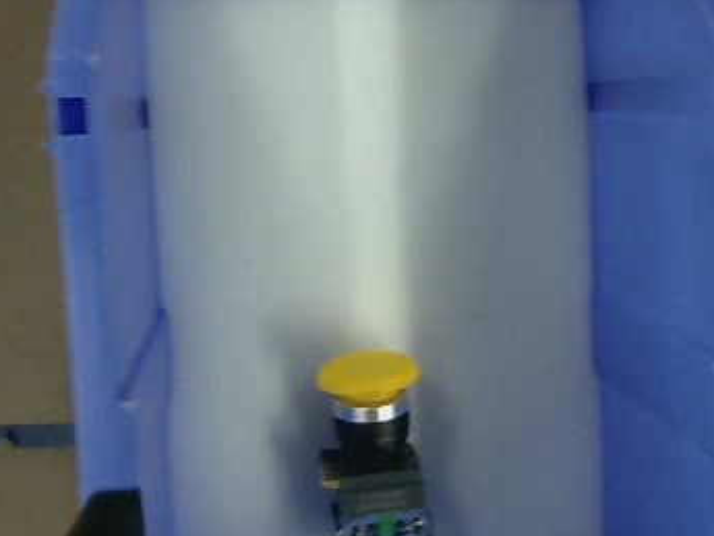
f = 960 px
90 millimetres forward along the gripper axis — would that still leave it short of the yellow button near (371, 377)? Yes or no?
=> Yes
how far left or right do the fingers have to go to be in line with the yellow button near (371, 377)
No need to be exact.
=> Left: 8 millimetres
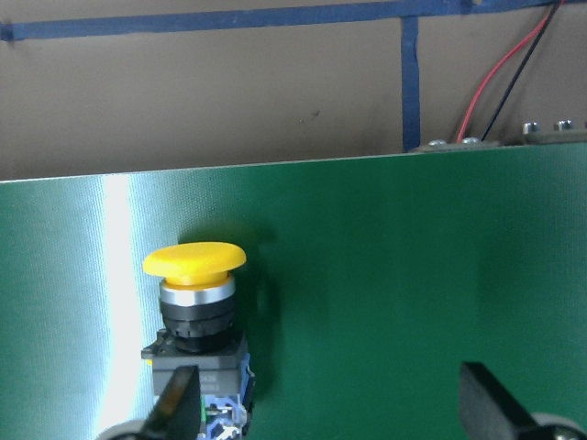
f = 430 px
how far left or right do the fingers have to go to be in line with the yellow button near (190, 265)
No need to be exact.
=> Left: 52 millimetres
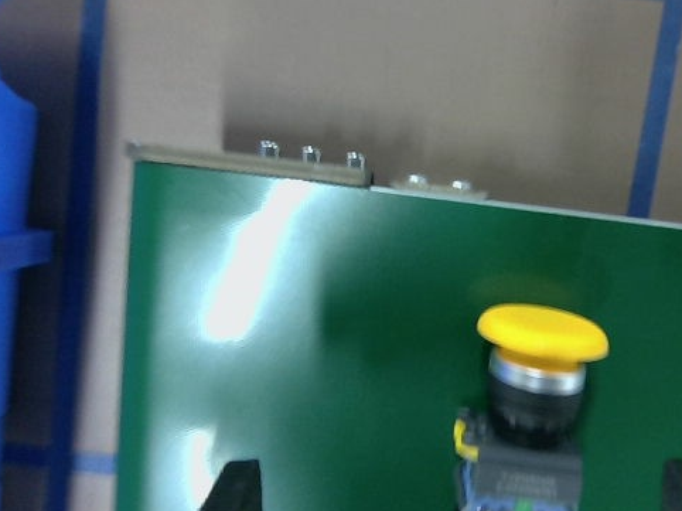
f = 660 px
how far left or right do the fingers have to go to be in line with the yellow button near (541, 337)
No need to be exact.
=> Right: 27 millimetres
